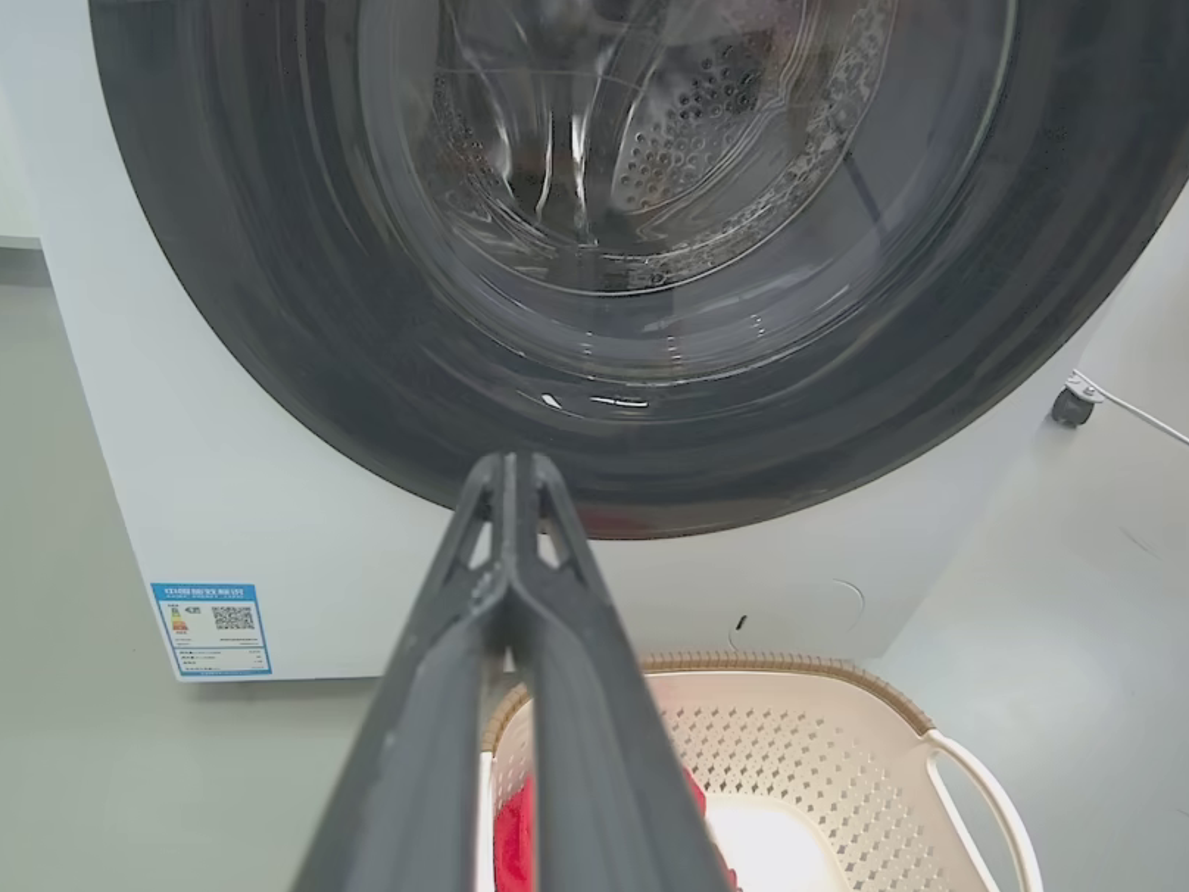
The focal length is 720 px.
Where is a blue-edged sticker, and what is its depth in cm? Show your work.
Position in the image: (205, 610)
Endpoints: (164, 629), (262, 629)
Span in the image = 262 − 164 = 98 px
Physical span ≈ 7.0 cm
Distance = focal length × physical span ÷ span in the image = 720 × 7.0 ÷ 98 = 51.4 cm
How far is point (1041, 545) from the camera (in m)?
0.885
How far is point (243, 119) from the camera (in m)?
0.288
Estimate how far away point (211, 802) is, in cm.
50.2
